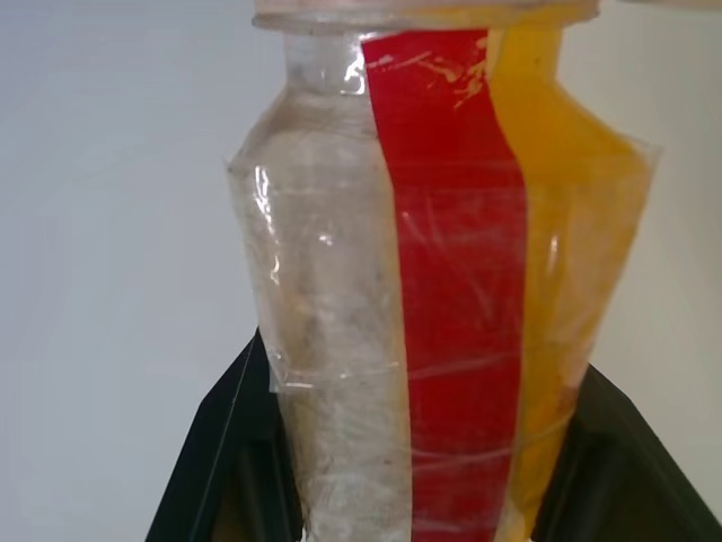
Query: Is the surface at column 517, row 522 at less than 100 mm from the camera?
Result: Yes.
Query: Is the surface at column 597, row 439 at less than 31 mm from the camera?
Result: No.
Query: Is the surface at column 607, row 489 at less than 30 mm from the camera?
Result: No.
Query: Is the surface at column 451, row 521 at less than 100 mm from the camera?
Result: Yes.
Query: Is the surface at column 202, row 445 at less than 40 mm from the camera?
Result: No.
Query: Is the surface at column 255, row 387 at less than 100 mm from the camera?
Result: Yes.
